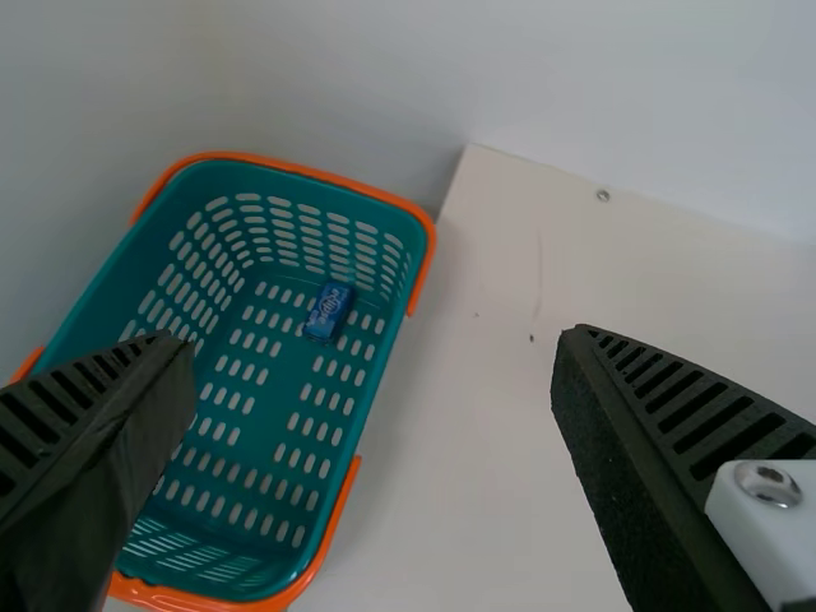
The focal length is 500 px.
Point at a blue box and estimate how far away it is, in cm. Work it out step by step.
Location: (330, 311)
Edges: (316, 339), (342, 284)
Apparent size = √((342 - 316)² + (339 - 284)²) = 61 px
Real size ≈ 8.0 cm
Depth = focal length · real size / apparent size = 500 · 8.0 / 61 = 65.6 cm
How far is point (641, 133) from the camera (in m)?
0.512
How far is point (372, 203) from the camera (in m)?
0.494
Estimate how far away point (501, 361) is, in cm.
47.4
